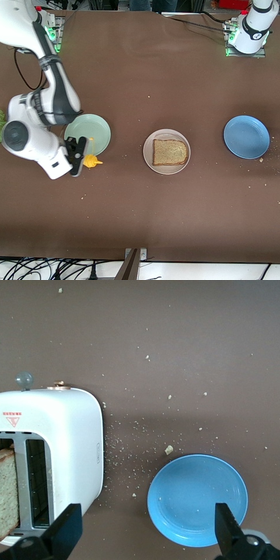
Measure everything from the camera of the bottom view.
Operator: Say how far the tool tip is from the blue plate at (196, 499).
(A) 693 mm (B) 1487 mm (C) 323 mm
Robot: C
